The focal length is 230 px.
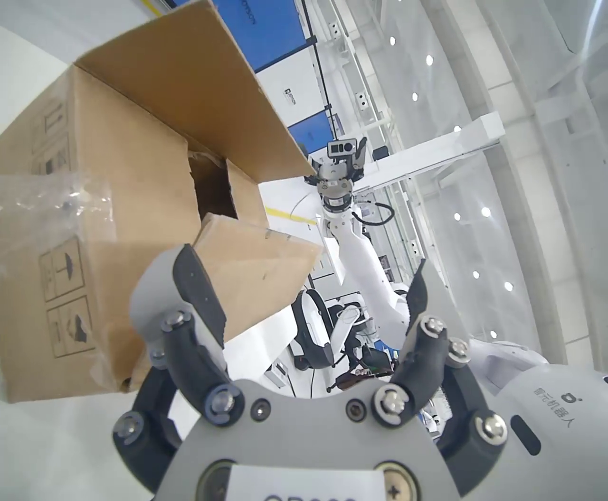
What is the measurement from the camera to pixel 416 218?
6.60 meters

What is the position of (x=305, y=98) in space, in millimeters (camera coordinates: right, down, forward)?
(-58, -2300, 3356)

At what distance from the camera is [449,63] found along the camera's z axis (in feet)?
14.20

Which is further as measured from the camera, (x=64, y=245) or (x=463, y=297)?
(x=463, y=297)

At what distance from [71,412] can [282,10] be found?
307.8 cm

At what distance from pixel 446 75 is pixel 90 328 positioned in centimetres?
651.1

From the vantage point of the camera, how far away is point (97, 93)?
159 mm

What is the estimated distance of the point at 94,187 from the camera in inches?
5.69

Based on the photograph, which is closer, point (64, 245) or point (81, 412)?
point (64, 245)

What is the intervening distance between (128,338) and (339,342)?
7.206 ft

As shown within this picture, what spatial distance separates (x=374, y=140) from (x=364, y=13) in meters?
2.93

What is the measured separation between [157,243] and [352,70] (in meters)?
6.59

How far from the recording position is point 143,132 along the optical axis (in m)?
0.20

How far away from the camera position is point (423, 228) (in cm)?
666.7

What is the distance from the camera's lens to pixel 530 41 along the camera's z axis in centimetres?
296.6

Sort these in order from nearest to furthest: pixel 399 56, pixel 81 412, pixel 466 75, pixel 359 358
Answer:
pixel 81 412 < pixel 359 358 < pixel 466 75 < pixel 399 56

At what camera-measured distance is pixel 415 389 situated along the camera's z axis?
63 mm

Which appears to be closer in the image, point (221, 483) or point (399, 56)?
point (221, 483)

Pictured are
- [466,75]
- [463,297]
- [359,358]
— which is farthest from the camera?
[463,297]

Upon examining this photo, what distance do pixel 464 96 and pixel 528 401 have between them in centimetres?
600.6

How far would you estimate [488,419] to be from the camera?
6.1cm

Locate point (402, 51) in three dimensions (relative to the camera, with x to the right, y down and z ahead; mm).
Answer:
(2252, -4828, 5192)

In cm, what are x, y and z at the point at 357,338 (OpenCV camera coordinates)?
(54.0, 96.6, 248.0)
